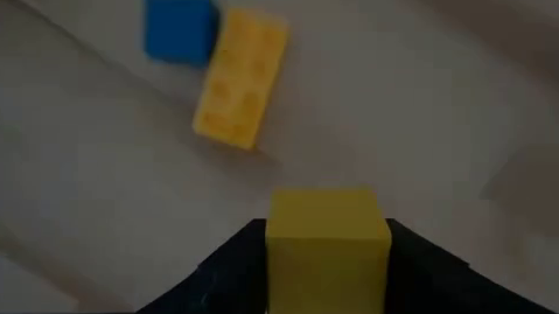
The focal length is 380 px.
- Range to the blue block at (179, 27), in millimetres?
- 177 mm
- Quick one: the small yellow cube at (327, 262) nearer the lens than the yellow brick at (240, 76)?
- Yes
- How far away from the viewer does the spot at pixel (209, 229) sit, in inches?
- 8.7 in
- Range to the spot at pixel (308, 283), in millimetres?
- 88 mm
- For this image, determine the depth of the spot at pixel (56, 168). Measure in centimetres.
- 22.0 cm
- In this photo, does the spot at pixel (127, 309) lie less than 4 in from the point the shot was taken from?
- No
